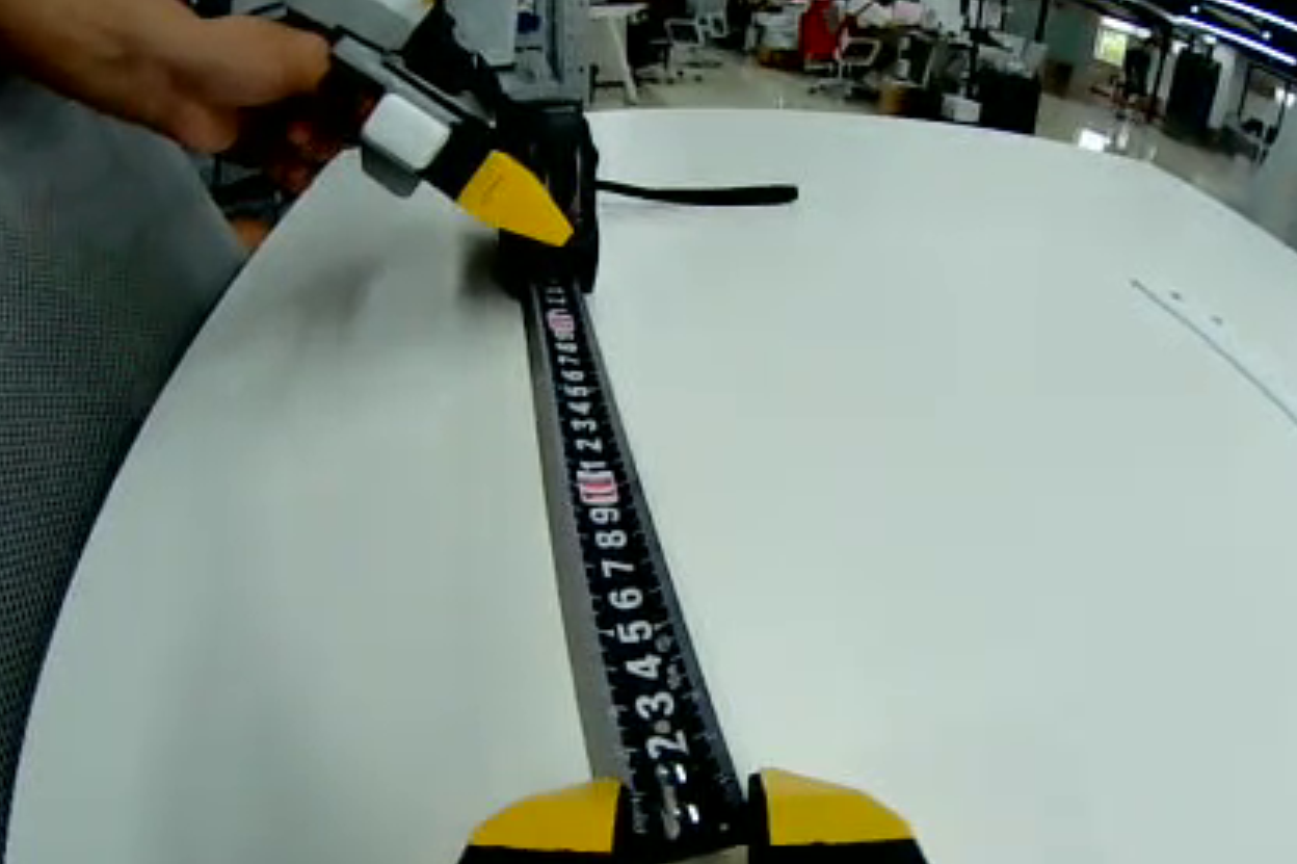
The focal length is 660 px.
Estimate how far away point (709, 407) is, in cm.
23.6
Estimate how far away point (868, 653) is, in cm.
16.3
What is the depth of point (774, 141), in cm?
53.6
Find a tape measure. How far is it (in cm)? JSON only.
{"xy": [646, 709], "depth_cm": 13.6}
